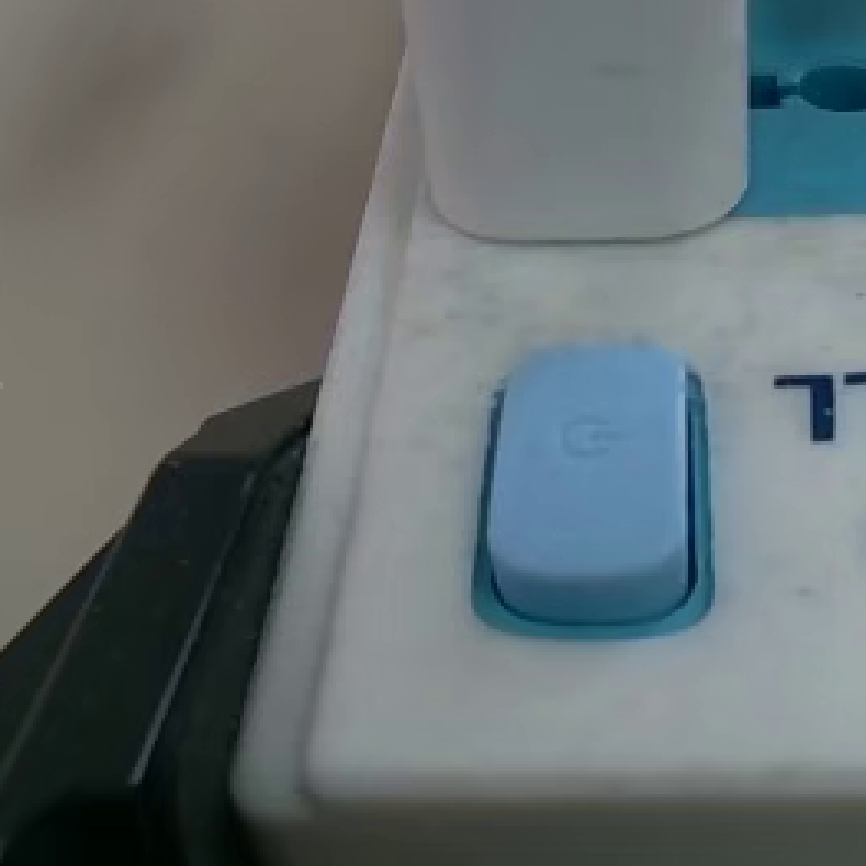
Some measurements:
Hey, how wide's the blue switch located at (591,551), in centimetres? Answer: 1.2
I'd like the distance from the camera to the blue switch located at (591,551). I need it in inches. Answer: 2.6
